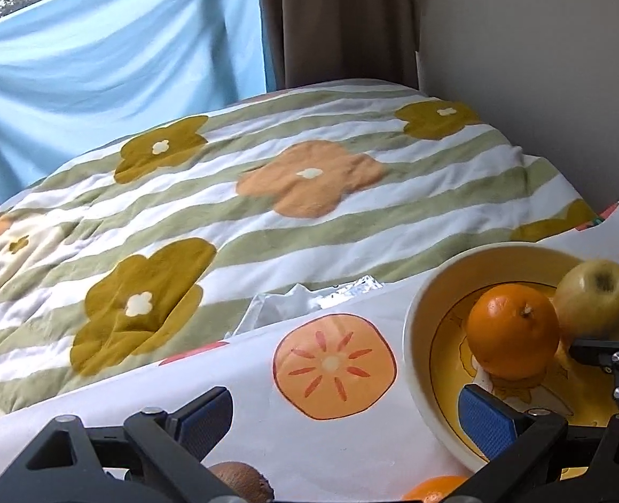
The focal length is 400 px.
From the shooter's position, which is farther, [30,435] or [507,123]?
[507,123]

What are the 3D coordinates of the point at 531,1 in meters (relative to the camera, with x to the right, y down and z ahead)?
(0.521, -0.647, 0.732)

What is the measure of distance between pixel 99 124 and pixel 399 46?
3.607 ft

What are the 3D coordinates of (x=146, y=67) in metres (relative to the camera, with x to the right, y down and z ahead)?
(-0.583, -0.662, 1.220)

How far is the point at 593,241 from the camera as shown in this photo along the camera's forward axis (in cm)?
31.9

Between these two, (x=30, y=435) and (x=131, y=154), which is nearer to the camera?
(x=30, y=435)

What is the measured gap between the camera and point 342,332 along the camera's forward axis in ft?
0.919

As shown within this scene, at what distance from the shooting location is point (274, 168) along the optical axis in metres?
0.829

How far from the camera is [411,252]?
23.35 inches

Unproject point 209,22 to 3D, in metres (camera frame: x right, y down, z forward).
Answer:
(-0.367, -0.819, 1.214)

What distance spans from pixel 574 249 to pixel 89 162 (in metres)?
1.149

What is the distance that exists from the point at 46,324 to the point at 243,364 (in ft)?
1.821

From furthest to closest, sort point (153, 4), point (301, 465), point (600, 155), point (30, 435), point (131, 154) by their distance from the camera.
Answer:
1. point (153, 4)
2. point (131, 154)
3. point (600, 155)
4. point (30, 435)
5. point (301, 465)

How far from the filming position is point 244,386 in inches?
10.12

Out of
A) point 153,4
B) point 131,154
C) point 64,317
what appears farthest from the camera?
point 153,4

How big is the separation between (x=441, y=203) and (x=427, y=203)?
1.02 inches

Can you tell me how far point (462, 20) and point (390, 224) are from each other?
2.663 feet

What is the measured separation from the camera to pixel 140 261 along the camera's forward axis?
0.661 meters

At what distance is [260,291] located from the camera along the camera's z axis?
560mm

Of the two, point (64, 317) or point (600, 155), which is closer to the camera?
point (64, 317)

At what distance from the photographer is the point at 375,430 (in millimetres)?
221

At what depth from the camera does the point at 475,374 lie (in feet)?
0.763
